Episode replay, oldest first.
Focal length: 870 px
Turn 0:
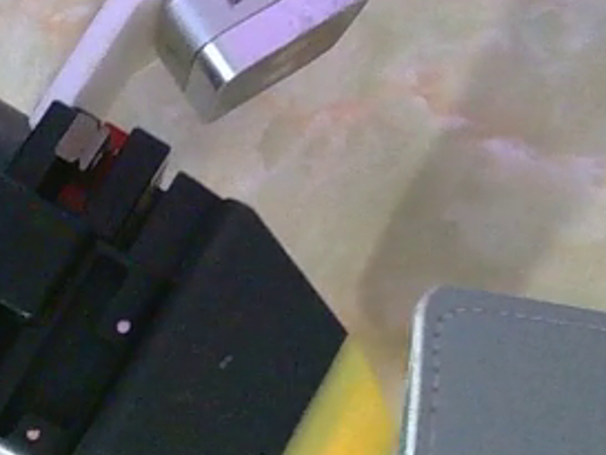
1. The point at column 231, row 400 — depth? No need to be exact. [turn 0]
Relative to the camera, the point at column 231, row 400 sits at a depth of 16 cm.
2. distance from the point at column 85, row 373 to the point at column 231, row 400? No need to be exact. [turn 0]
In the real scene, the point at column 85, row 373 and the point at column 231, row 400 are separated by 3 cm, point to point.
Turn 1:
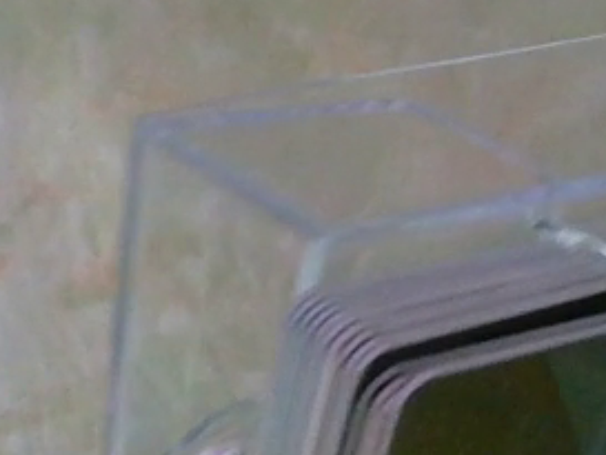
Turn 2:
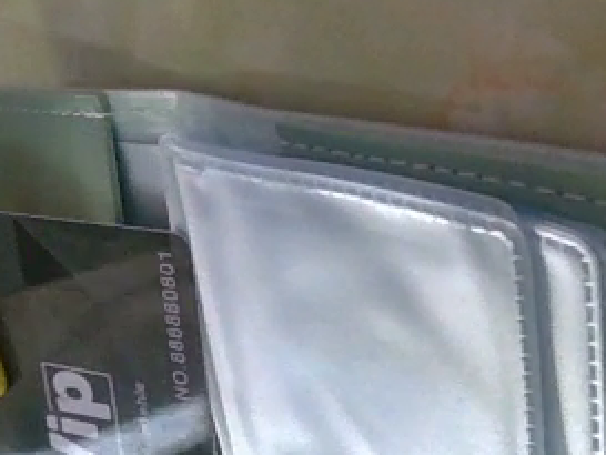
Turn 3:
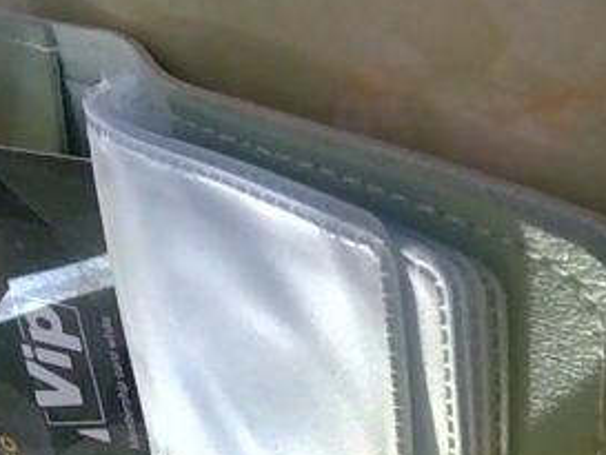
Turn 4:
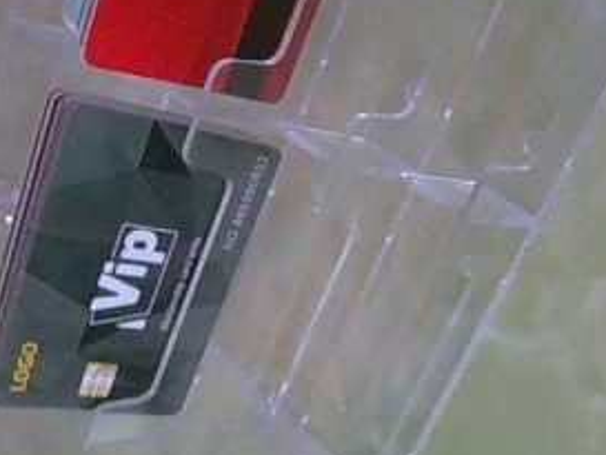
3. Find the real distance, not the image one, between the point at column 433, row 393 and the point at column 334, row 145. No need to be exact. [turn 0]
Measured point to point, the point at column 433, row 393 and the point at column 334, row 145 are 13 cm apart.
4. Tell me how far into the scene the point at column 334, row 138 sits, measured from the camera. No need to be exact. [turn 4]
In camera coordinates, the point at column 334, row 138 has a depth of 27 cm.
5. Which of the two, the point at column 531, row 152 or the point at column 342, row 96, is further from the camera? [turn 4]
Of the point at column 531, row 152 and the point at column 342, row 96, the one with the larger depth is the point at column 342, row 96.
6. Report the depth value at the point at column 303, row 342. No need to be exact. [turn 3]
The distance from the camera to the point at column 303, row 342 is 9 cm.
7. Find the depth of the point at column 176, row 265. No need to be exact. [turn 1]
The depth at the point at column 176, row 265 is 25 cm.
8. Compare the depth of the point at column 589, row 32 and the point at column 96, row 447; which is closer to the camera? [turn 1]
Comparing the point at column 589, row 32 with the point at column 96, row 447, the nearer to the camera is the point at column 589, row 32.
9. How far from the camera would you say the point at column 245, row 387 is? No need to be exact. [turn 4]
The point at column 245, row 387 has a depth from the camera of 30 cm.
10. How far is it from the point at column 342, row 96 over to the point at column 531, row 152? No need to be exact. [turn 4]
The direct distance between the point at column 342, row 96 and the point at column 531, row 152 works out to 7 cm.
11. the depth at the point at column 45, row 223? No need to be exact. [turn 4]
In camera coordinates, the point at column 45, row 223 has a depth of 20 cm.
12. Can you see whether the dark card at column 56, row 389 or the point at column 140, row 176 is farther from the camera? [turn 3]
Of the two, the dark card at column 56, row 389 and the point at column 140, row 176, the farther is the dark card at column 56, row 389.
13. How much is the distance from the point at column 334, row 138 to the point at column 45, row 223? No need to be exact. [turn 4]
Straight-line distance, the point at column 334, row 138 to the point at column 45, row 223: 10 cm.
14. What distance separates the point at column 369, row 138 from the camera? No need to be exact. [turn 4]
The camera is separated from the point at column 369, row 138 by 26 cm.
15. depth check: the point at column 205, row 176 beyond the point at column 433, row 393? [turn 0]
yes
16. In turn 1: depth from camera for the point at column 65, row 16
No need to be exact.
The point at column 65, row 16 appears at a camera distance of 26 cm.
